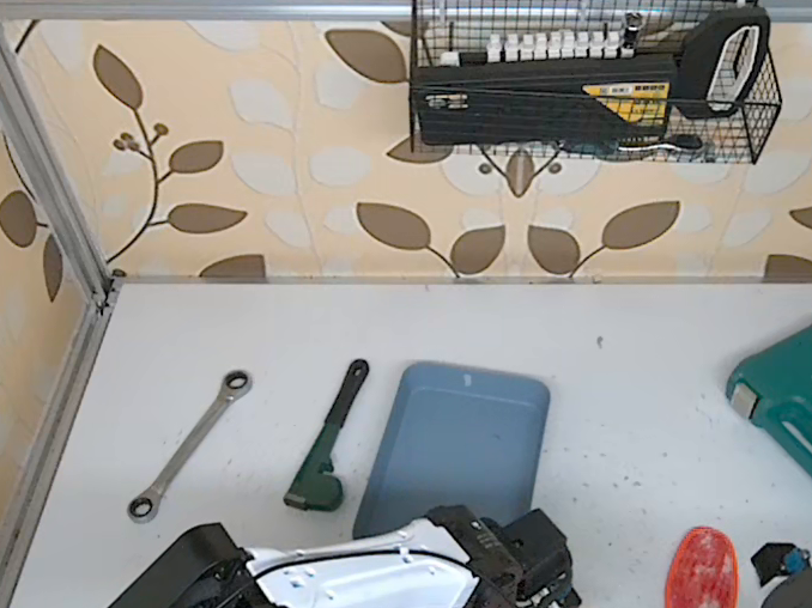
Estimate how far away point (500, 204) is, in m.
1.161
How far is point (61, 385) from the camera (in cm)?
118.5
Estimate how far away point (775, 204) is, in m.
1.159
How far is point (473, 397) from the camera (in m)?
1.093
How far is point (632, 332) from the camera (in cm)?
117.2
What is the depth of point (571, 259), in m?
1.246
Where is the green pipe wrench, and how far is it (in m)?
(317, 486), 1.011 m
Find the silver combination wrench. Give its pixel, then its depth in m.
(144, 509), 1.002 m
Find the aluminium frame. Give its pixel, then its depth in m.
(80, 260), 1.206 m
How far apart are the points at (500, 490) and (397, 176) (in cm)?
41.7
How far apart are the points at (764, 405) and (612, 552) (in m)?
0.256
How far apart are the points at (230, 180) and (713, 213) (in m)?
0.636
